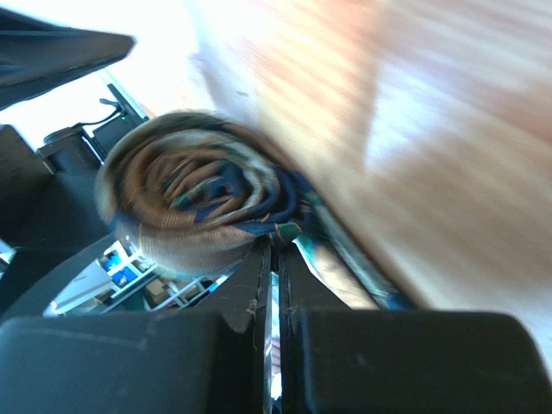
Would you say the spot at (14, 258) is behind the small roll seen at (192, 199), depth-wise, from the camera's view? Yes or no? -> yes
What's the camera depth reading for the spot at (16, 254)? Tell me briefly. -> 17.9 centimetres.
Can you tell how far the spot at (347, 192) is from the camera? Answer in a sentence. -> I'd estimate 11.3 centimetres.
